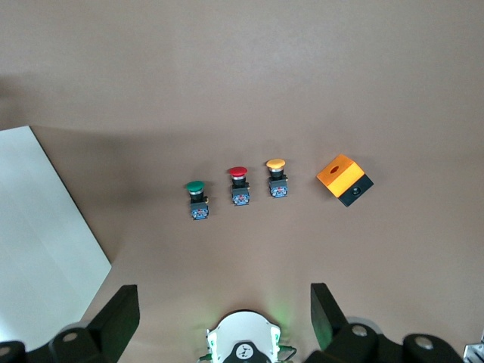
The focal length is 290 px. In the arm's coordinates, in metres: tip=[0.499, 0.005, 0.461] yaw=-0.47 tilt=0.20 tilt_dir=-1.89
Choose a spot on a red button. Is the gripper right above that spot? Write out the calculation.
Red button: pixel (239, 184)
Going straight down, the gripper lands at: (229, 143)
Gap right in the picture ≈ 0.019 m
Gap up in the picture ≈ -0.084 m
Picture right, in the arm's axes = (cos(yaw), sin(yaw)) = (cos(-0.47), sin(-0.47)) = (0.892, -0.453)
Picture up, in the arm's axes = (-sin(yaw), cos(yaw)) = (0.453, 0.892)
Move = gap right × picture right + gap up × picture up = 0.019 × (0.892, -0.453) + (-0.084) × (0.453, 0.892) = (-0.021, -0.084) m
New position = tip + move = (0.499, 0.005) + (-0.021, -0.084) = (0.478, -0.079) m
Distance to move = √((-0.021)² + (-0.084)²) = 0.087 m
Lined up (within 0.02 m)? 0.087 ≥ 0.02, so no
